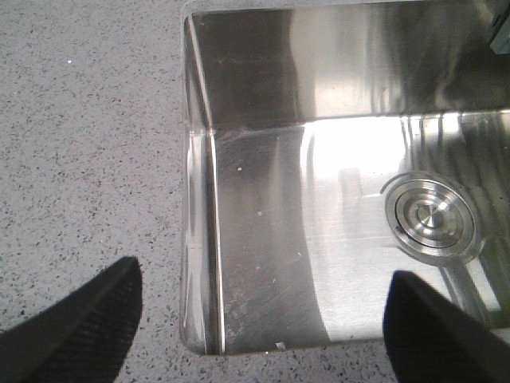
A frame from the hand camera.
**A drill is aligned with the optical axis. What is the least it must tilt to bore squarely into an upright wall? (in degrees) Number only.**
61

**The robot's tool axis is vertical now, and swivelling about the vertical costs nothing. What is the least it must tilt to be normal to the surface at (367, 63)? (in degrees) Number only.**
88

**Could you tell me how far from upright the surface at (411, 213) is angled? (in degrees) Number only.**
88

